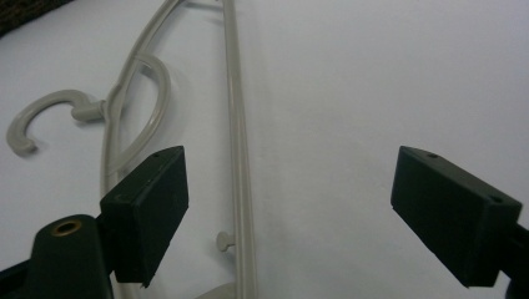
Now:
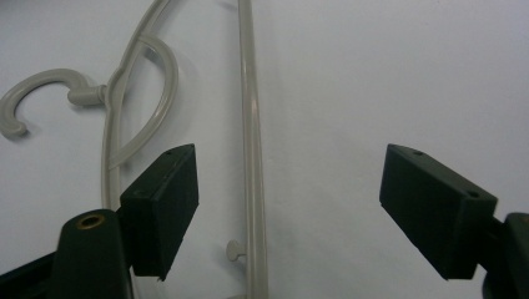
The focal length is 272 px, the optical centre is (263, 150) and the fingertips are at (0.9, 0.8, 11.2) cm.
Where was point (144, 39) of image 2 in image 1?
[139, 57]
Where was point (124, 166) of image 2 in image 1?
[122, 171]
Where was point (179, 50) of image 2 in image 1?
[172, 64]
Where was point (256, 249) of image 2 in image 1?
[244, 241]
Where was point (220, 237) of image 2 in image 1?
[211, 231]
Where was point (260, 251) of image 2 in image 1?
[248, 242]
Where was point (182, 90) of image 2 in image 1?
[175, 100]
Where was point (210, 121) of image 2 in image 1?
[202, 125]
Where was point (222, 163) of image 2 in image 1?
[214, 163]
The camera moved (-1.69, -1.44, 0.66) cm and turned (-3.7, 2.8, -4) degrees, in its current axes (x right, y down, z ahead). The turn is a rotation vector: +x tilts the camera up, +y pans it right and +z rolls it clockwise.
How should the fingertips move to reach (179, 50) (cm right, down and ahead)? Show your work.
Same point in image 1: (172, 64)
Lens distortion: small
With the camera's turn undone = (172, 64) rotated by (3.7, -2.8, 4) degrees = (162, 36)
Parallax in x = 162 - 179 = -17 px
Pixels from centre = 162 - 263 = -101 px
Depth = (focal length * move right - pixels from centre * move ahead) / parallax = (272 * (-1.69) - (-101) * 0.66) / (-17) = (-459.68 - (-66.66)) / (-17) = -393.02 / (-17) = 23.1 cm
Right of the camera = (x - centre x) * depth / focal length = (179 - 263) * 23.1 / 272 = -7.1 cm
Down from the camera = (y - centre y) * depth / focal length = (50 - 150) * 23.1 / 272 = -8.5 cm
Offset = (right, down, depth) - fingertips = (-7.1, -8.5, 23.1) - (0.9, 0.8, 11.2) = (-8.0, -9.3, 11.9) cm
Between the fingers? no
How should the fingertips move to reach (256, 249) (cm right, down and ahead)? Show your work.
Same point in image 1: (244, 241)
Lens distortion: small
With the camera's turn undone = (244, 241) rotated by (3.7, -2.8, 4) degrees = (225, 220)
Parallax in x = 225 - 256 = -31 px
Pixels from centre = 225 - 263 = -38 px
Depth = (focal length * move right - pixels from centre * move ahead) / parallax = (272 * (-1.69) - (-38) * 0.66) / (-31) = (-459.68 - (-25.08)) / (-31) = -434.6 / (-31) = 14.0 cm
Right of the camera = (x - centre x) * depth / focal length = (256 - 263) * 14.0 / 272 = -0.4 cm
Down from the camera = (y - centre y) * depth / focal length = (249 - 150) * 14.0 / 272 = 5.1 cm
Offset = (right, down, depth) - fingertips = (-0.4, 5.1, 14.0) - (0.9, 0.8, 11.2) = (-1.3, 4.3, 2.8) cm
Between the fingers? no
